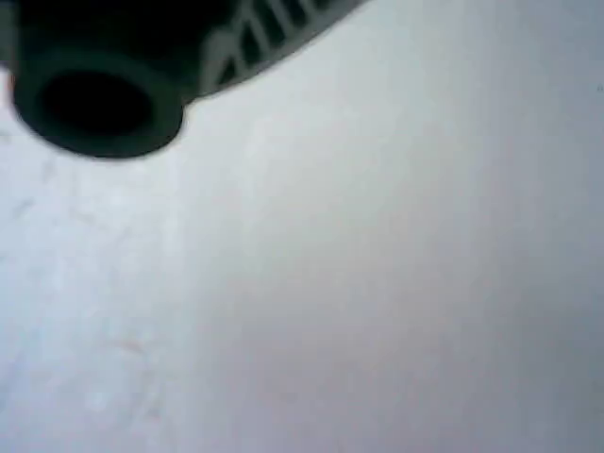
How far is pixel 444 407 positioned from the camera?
8.92 inches

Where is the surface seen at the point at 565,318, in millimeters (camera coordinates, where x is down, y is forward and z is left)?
(51, 224, -140)

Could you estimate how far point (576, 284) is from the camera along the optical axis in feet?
0.733

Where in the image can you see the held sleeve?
(95, 105)

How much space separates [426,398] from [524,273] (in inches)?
3.28

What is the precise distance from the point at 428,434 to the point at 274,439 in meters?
0.082

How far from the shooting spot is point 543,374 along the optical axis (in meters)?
0.225

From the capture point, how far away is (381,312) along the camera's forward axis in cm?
22.6

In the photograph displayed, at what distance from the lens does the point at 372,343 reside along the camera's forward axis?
0.227 m

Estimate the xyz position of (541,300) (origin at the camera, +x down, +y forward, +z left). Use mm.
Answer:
(42, 224, -128)

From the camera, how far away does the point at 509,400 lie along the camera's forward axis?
0.226 metres

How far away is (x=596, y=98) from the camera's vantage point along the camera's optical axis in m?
0.218

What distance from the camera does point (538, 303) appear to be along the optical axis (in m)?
0.224
